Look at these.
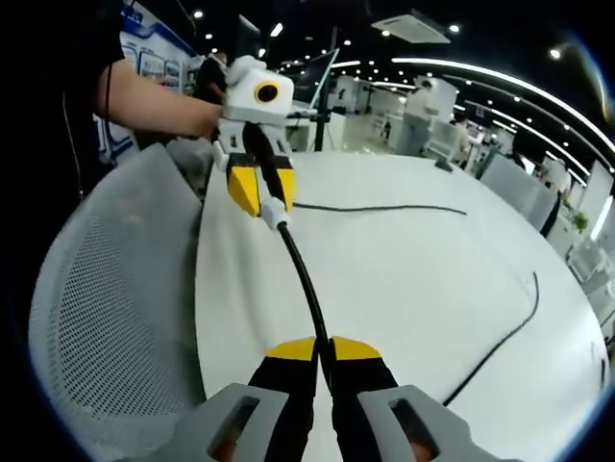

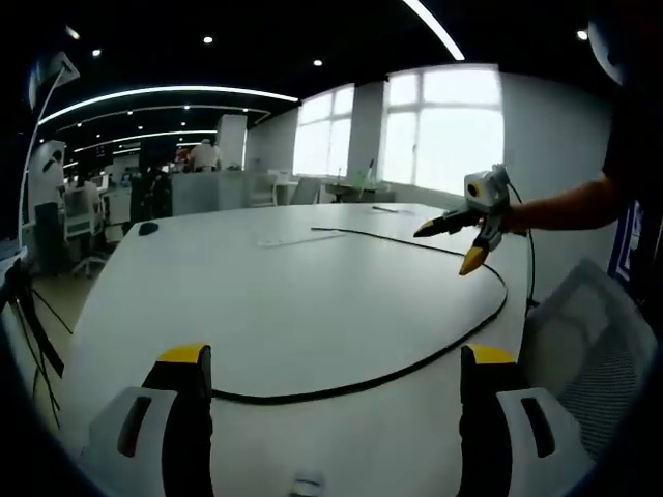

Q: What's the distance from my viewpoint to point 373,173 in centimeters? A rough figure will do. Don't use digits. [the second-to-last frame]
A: Fifty-seven centimetres.
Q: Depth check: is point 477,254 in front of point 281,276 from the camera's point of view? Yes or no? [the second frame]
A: Yes.
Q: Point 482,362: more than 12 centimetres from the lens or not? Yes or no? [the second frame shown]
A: No.
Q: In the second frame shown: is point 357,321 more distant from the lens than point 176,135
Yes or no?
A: No.
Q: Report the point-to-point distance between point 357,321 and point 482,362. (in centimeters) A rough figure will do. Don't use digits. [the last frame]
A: Twenty-four centimetres.
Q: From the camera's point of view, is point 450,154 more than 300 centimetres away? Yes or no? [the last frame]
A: No.
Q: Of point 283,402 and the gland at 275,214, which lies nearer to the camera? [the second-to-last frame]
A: Point 283,402.
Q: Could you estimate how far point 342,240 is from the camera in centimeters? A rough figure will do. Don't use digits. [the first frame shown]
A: Thirty-two centimetres.
